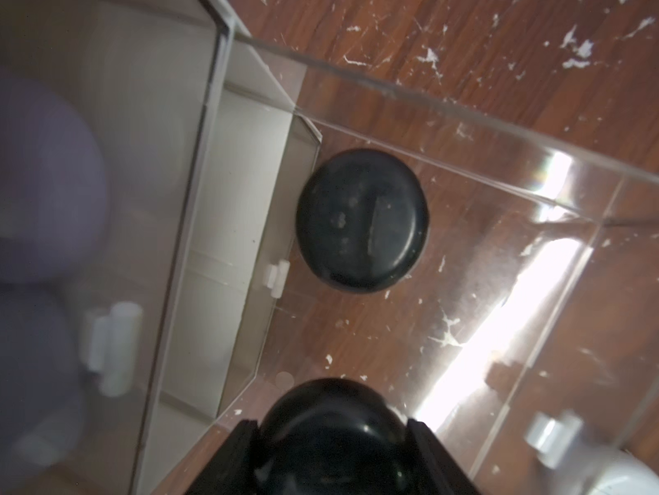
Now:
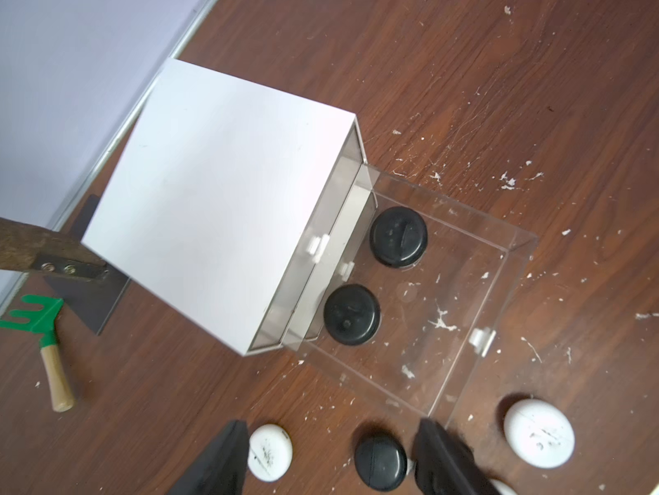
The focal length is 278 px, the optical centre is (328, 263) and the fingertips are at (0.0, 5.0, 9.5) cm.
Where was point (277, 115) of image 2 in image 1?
out of view
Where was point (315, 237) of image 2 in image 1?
[98, 313]
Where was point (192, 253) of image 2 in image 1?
out of view
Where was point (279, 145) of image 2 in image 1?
out of view
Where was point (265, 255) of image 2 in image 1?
out of view
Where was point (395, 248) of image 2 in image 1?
[357, 257]
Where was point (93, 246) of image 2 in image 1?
out of view
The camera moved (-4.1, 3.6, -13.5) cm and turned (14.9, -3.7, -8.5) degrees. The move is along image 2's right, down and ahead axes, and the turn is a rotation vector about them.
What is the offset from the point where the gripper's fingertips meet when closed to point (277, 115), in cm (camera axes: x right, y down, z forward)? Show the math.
Same point in image 1: out of view, so can't triangulate
Estimated depth: about 18.4 cm
Right of the camera: about -3.4 cm
Down from the camera: about -9.2 cm
From the fingertips = (right, down, depth) - fingertips = (-3.4, -9.2, 18.4) - (0.0, 5.0, 9.5) = (-3.4, -14.2, 8.9) cm
Between the fingers? no
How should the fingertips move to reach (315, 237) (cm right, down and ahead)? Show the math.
Same point in image 1: (98, 313)
Lens distortion: small
With the camera's turn undone = (98, 313) rotated by (-14.9, 3.7, 8.5) degrees = (103, 353)
Shift in x = 103 - 315 = -212 px
Pixels from centre = 103 - 328 = -225 px
Depth = (focal length * move right - pixels from centre * move ahead) / shift = (278 * (-4.1) - (-225) * (-13.5)) / (-212) = (-1139.8 - 3037.5) / (-212) = -4177.3 / (-212) = 19.7 cm
Right of the camera = (x - centre x) * depth / focal length = (315 - 328) * 19.7 / 278 = -0.9 cm
Down from the camera = (y - centre y) * depth / focal length = (237 - 263) * 19.7 / 278 = -1.8 cm
From the fingertips = (right, down, depth) - fingertips = (-0.9, -1.8, 19.7) - (0.0, 5.0, 9.5) = (-0.9, -6.8, 10.2) cm
Between the fingers? no
